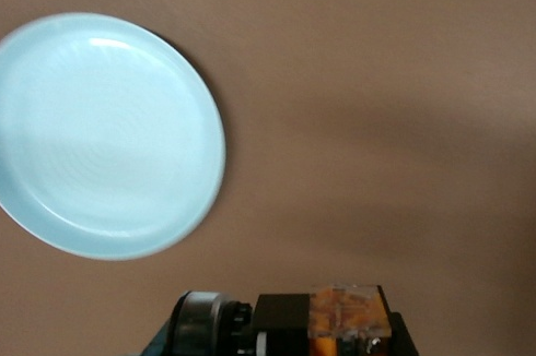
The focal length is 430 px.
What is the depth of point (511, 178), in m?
0.363
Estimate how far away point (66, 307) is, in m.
0.367
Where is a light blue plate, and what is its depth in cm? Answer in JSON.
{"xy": [94, 126], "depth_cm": 32.1}
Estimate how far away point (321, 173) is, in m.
0.350
